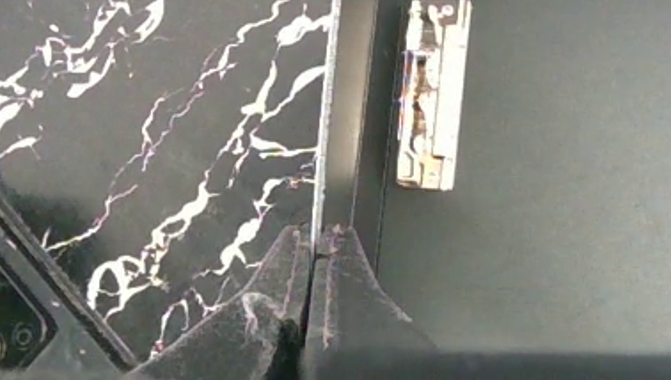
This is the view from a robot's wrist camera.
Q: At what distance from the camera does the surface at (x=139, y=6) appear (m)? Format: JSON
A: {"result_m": 0.447}
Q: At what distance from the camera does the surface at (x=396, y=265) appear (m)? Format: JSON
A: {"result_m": 0.380}
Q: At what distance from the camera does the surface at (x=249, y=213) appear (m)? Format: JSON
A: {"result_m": 0.406}
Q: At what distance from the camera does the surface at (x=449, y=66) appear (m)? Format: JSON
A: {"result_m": 0.389}
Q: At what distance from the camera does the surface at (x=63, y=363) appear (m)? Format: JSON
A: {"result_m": 0.422}
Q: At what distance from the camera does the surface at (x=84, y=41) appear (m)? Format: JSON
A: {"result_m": 0.454}
